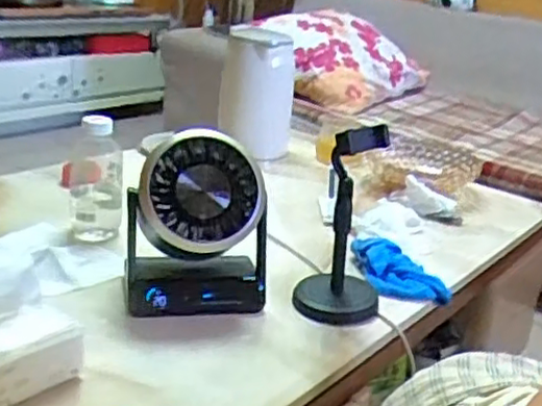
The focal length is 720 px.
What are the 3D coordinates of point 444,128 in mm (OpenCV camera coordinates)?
(571, -246, 2332)

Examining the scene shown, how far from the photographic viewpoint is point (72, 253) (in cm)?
99.7

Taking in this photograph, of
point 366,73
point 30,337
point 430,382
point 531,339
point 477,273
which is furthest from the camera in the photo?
point 366,73

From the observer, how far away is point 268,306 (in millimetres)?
907

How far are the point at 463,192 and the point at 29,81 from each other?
185.6 centimetres

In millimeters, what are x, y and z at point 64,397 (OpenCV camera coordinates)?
(-196, 186, 707)

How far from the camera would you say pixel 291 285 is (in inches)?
37.91

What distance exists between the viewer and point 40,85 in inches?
108.39

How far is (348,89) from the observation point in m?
2.555

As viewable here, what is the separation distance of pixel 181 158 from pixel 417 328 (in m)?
0.394

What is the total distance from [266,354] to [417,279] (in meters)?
0.288

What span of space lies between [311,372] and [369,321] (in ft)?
0.479

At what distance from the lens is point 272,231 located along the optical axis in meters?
1.095

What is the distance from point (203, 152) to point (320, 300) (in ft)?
0.771

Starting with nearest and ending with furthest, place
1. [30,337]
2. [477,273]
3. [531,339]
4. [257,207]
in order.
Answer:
[30,337]
[257,207]
[477,273]
[531,339]

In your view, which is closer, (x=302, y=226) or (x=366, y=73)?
(x=302, y=226)

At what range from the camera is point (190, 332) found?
0.851 metres

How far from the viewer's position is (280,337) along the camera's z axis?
34.11 inches

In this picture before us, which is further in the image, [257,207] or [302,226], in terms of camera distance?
[302,226]

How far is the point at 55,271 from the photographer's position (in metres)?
0.929

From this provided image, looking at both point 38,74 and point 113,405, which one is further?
point 38,74

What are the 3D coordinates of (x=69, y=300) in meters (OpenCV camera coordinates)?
(-0.239, 0.117, 0.886)

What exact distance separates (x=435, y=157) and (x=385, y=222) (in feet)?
1.378
